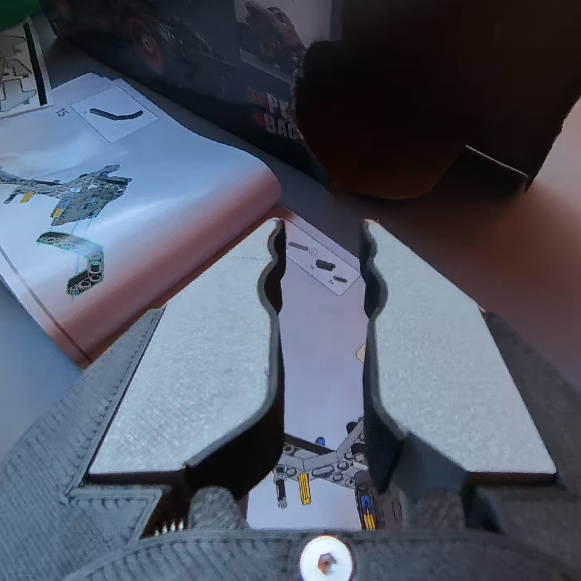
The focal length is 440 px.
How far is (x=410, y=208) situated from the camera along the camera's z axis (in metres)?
0.25

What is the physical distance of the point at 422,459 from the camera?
0.07 metres

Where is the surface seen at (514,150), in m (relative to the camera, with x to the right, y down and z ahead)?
(0.133, -0.084, 0.242)

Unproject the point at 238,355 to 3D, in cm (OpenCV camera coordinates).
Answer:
(-0.9, 1.2, 8.5)

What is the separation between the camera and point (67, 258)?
0.20m

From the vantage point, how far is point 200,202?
0.708ft

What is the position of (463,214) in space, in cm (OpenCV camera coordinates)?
(10.1, -4.5, 24.3)

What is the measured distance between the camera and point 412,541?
0.05 metres

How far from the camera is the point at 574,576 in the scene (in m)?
0.05

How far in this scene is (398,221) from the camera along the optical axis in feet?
0.79

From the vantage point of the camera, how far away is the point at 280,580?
0.167 ft

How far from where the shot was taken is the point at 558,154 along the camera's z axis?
0.27 meters
